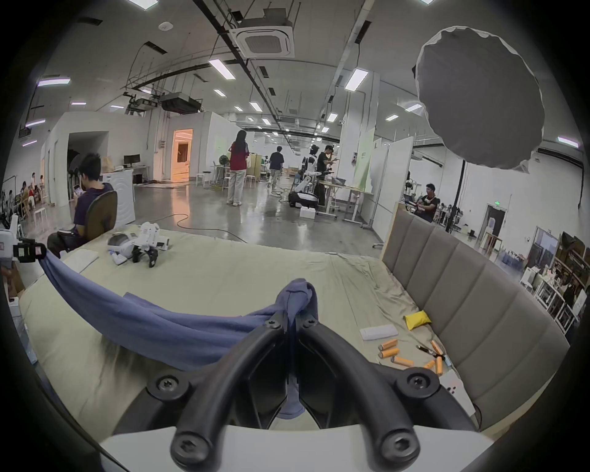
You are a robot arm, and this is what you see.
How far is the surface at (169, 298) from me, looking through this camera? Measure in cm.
Somewhere near 51 cm.
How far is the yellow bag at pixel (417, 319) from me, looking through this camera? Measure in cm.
Somewhere near 53 cm.
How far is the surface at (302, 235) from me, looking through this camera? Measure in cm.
Somewhere near 262 cm.
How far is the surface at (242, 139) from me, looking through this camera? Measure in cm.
Somewhere near 306 cm.
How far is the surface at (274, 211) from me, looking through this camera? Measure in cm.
Somewhere near 360 cm.
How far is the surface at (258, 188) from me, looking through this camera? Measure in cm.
Somewhere near 583 cm.
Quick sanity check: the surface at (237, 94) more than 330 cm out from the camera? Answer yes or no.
Yes.
